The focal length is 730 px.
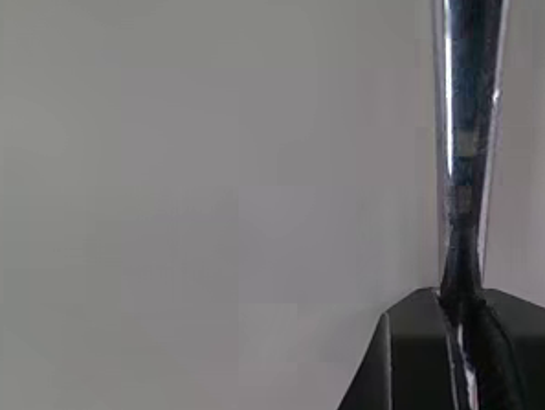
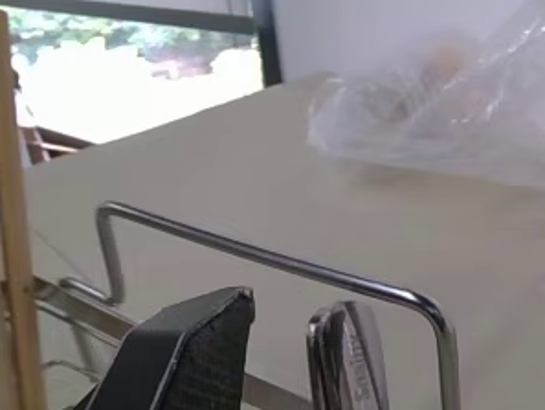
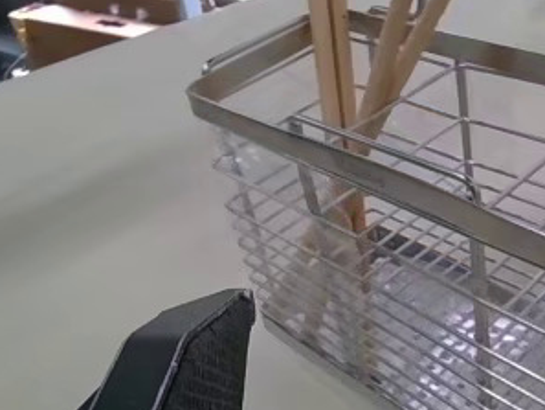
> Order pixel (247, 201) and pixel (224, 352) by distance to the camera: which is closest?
Pixel (224, 352)
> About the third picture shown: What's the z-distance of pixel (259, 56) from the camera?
0.291 metres
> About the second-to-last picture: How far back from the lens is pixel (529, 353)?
0.379 metres
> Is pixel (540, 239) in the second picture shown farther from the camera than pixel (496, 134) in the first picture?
Yes
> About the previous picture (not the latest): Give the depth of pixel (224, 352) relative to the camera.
0.088 metres
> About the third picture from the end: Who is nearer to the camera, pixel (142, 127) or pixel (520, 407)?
Pixel (520, 407)
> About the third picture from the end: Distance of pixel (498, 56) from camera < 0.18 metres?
Yes
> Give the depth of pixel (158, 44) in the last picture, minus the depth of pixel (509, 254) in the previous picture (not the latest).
0.259 metres
